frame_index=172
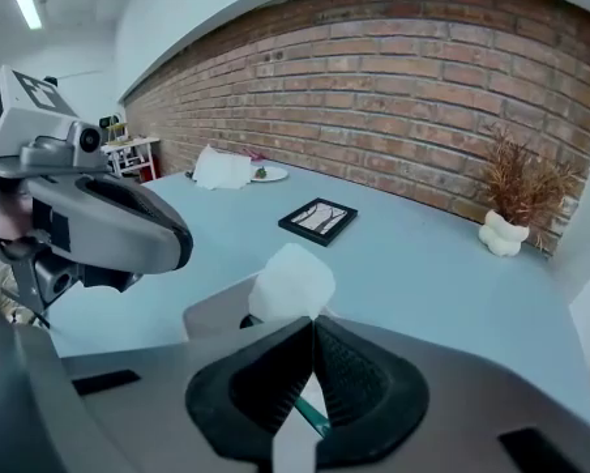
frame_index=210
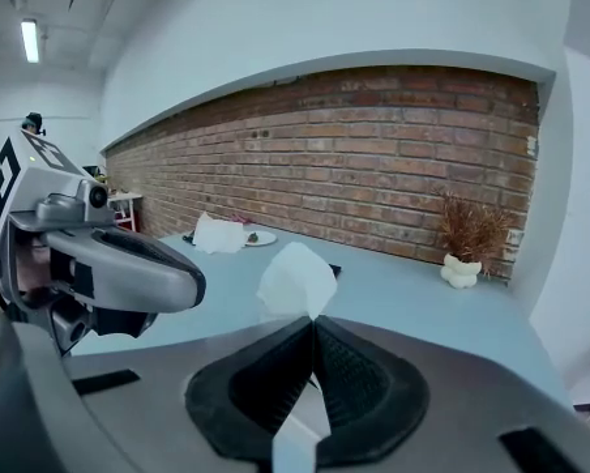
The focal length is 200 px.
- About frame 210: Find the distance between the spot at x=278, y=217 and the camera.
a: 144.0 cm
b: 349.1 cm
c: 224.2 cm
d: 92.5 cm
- d
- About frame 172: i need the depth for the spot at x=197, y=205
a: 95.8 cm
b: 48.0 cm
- b
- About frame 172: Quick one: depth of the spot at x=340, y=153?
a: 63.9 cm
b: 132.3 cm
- a
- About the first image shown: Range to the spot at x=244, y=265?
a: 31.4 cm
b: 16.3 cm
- a
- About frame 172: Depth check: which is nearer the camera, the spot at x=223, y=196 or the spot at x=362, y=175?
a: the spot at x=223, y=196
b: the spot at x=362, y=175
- a
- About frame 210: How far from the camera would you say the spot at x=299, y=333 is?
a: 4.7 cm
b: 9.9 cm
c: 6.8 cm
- b
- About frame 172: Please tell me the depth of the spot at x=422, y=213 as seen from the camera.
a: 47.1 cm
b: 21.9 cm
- a
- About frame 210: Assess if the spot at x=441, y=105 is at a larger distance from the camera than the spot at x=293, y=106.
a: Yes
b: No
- b
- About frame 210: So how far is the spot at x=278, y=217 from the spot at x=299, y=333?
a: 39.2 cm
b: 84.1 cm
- b
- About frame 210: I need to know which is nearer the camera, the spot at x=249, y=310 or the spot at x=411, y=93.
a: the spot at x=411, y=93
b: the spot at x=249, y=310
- b
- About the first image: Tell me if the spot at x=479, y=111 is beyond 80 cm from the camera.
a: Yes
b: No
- b
